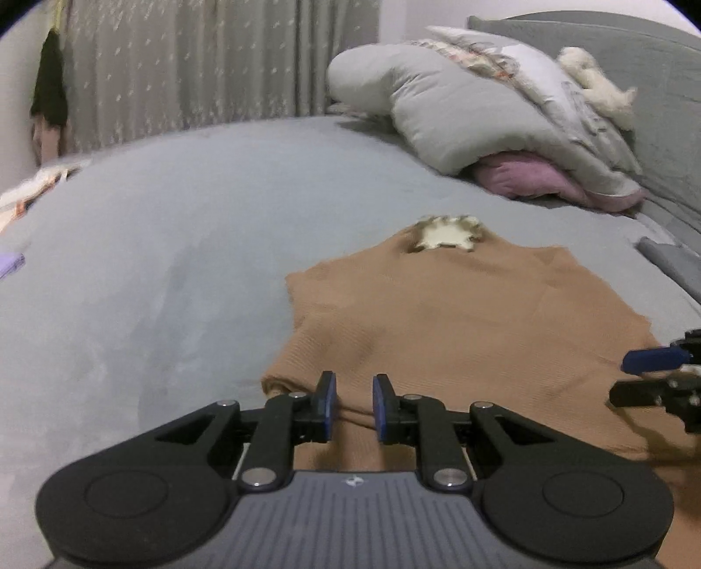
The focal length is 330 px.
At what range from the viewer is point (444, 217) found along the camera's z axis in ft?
1.17

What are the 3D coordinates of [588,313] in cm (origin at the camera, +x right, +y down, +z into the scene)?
(21.6, 0.9, 24.3)

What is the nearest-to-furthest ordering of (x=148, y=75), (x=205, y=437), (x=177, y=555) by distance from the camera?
1. (x=177, y=555)
2. (x=205, y=437)
3. (x=148, y=75)

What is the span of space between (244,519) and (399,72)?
79.8 cm

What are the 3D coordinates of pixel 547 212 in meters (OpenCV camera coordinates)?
(0.333, -0.158, 0.475)

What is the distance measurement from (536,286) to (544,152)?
354mm

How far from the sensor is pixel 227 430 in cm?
7.9

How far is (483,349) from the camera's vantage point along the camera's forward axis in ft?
0.70

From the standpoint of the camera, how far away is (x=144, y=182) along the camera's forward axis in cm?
51.9

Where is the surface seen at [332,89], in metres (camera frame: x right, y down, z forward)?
(-0.071, -0.725, 0.932)

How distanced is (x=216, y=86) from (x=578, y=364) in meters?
2.29

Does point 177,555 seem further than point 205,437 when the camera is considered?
No

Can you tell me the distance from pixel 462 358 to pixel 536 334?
0.249 feet

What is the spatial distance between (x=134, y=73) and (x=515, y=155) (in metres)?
2.27

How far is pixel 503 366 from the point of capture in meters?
0.20

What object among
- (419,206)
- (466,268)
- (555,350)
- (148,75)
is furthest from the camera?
(148,75)

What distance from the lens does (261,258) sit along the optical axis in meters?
0.31

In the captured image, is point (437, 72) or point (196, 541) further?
point (437, 72)

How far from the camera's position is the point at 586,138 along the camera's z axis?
18.03 inches

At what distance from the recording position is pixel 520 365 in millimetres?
199

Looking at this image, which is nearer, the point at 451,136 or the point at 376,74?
the point at 451,136

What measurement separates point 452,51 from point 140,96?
1989mm

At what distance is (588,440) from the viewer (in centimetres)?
14.3
